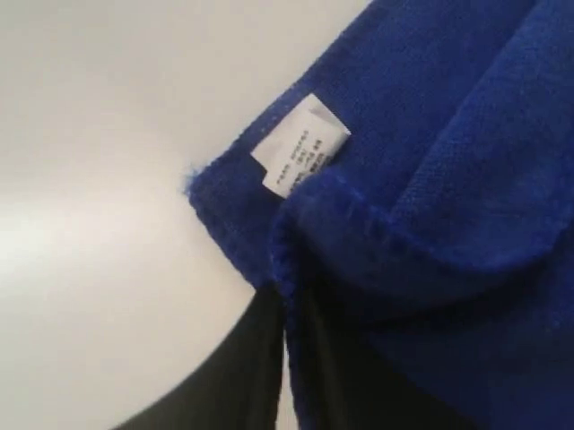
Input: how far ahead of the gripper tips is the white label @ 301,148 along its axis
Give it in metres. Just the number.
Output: 0.026
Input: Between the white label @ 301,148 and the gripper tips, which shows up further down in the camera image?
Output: The gripper tips.
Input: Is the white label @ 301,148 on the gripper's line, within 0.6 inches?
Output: No.
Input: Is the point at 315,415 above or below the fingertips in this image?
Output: Below.
